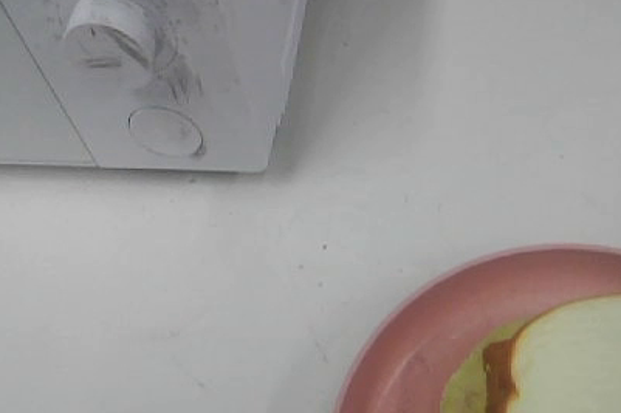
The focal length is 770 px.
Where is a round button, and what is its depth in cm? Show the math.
Location: (158, 129)
Edges: (129, 126), (201, 138)
Size in pixels = sqrt((201 - 129)^2 + (138 - 126)^2) = 73 px
True size: about 3.5 cm
Distance from the camera = focal length * true size / size in pixels = 770 * 3.5 / 73 = 36.9 cm
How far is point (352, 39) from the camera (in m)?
0.471
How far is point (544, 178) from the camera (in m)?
0.415
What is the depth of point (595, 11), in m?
0.474
